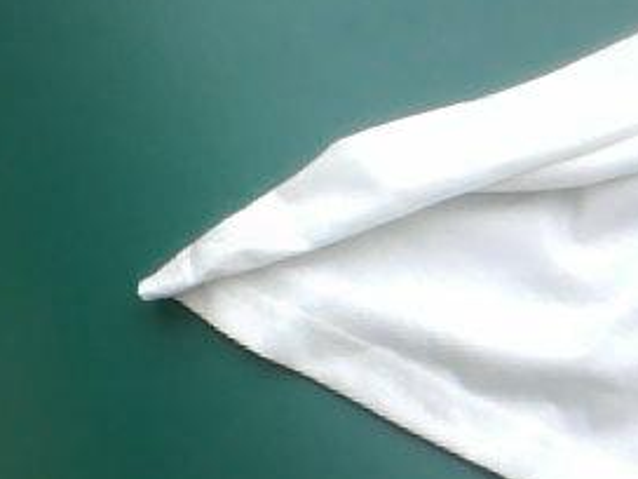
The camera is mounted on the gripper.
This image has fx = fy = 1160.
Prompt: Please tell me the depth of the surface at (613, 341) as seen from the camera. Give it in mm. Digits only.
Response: 404

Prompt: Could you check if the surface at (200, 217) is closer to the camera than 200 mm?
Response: Nope

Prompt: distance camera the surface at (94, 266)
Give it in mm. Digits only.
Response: 455

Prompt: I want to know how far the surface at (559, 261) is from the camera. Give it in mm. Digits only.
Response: 417

